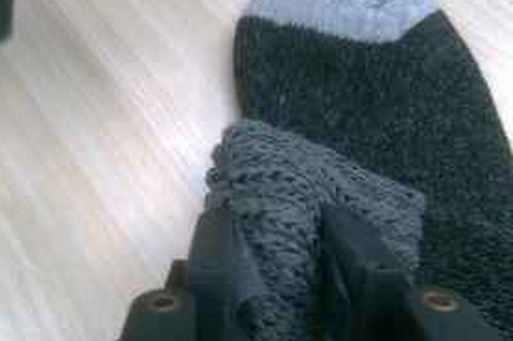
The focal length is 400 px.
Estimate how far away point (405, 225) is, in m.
0.109
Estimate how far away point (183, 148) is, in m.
0.144
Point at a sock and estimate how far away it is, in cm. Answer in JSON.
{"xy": [358, 76], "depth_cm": 13.8}
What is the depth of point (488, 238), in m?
0.107
